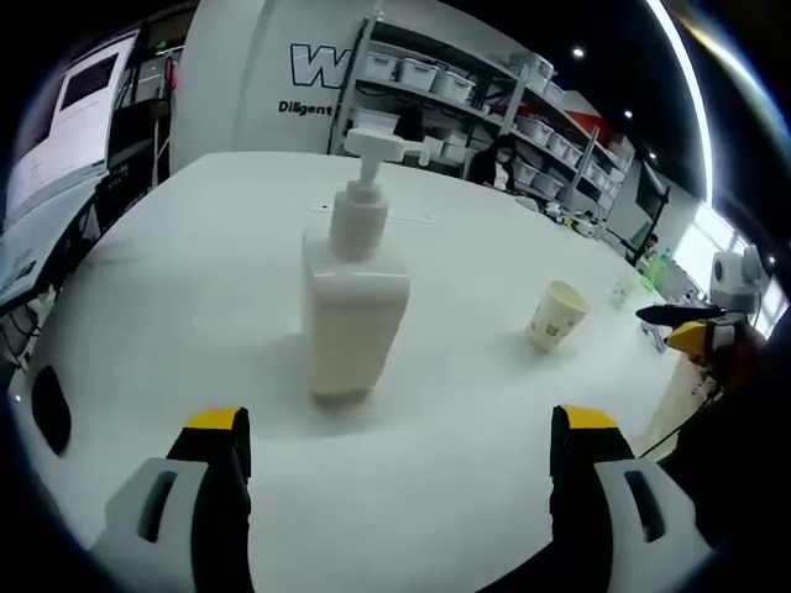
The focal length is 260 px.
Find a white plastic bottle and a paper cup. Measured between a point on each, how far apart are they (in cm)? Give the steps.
White plastic bottle: at (355, 297), depth: about 14.1 cm
Paper cup: at (561, 309), depth: about 28.4 cm
Gap in the image plane: about 22.6 cm
Depth gap = 28.4 - 14.1 = 14.3 cm
Total distance = sqrt(gap in the image plane^2 + depth gap^2) = sqrt(22.6^2 + 14.3^2) = 26.7 cm
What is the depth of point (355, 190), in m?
0.131
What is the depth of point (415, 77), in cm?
162.9
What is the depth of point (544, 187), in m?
3.017
